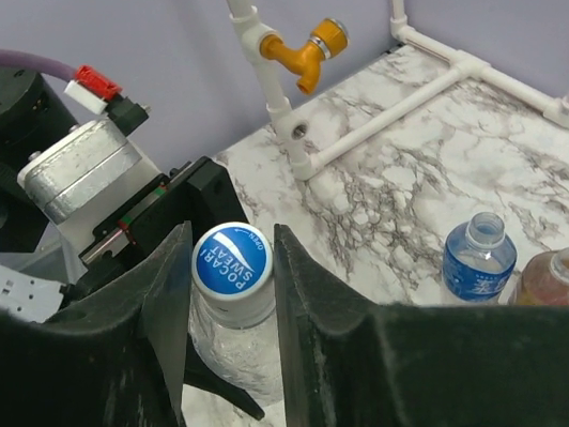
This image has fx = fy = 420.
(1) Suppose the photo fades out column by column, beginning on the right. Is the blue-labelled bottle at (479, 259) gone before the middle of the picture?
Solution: Yes.
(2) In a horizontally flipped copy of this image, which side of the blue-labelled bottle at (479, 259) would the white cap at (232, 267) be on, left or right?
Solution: Right.
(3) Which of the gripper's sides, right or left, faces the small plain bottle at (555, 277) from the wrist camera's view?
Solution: Right.
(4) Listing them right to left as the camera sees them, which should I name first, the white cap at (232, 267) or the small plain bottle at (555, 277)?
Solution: The small plain bottle.
